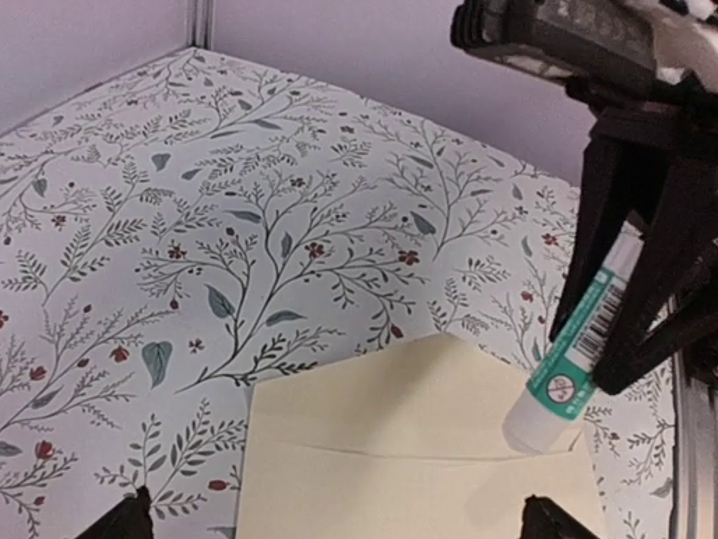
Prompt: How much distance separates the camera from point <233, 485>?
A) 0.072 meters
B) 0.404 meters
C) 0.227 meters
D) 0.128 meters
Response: C) 0.227 meters

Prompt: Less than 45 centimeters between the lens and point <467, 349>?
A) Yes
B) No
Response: A) Yes

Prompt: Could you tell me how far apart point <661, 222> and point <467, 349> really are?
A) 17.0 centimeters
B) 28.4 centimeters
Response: A) 17.0 centimeters

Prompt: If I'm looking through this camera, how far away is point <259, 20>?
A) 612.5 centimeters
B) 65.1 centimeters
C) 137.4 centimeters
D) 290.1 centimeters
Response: B) 65.1 centimeters

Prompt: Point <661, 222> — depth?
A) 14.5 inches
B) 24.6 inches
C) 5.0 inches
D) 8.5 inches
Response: C) 5.0 inches

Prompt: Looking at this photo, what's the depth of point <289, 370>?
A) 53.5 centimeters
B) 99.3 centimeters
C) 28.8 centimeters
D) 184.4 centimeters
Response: C) 28.8 centimeters

